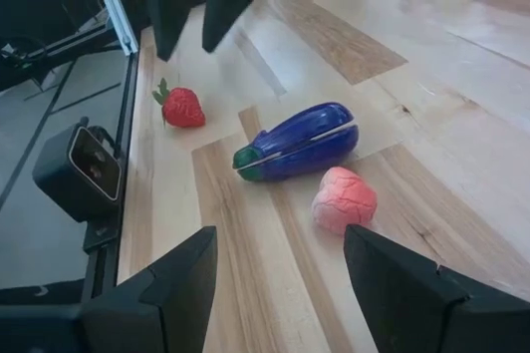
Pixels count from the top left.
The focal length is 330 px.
Fingertips to the purple-blue eggplant, what's the distance?
8.0cm from the fingertips.
Going 24cm along the direction the fingers point: short of the strawberry still?
no
How far forward, along the gripper's axis, is the lumpy pink fruit from the tips of the jaws?
Around 3.4cm to go.
Left or right of the claw is the lumpy pink fruit?
Pretty sure it's right.
Is the strawberry right of the gripper or left of it?
Should be left.
